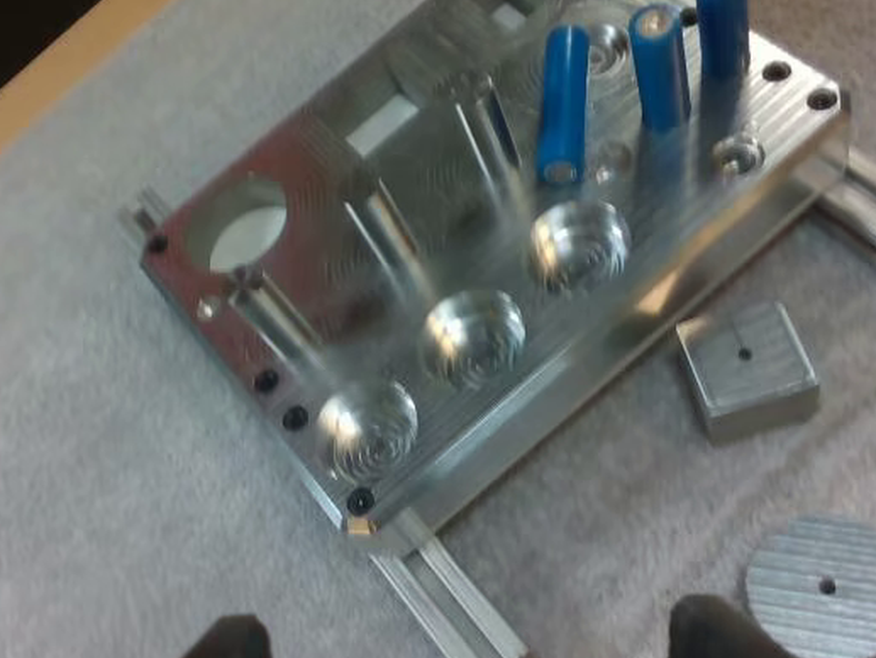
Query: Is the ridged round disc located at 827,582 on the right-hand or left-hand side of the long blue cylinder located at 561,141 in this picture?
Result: right
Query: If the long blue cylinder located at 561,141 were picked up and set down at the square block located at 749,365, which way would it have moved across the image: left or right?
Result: right
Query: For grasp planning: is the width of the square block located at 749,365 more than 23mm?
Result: yes
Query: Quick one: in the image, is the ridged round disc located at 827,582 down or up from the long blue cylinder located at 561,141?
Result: down
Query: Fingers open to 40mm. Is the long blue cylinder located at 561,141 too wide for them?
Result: no
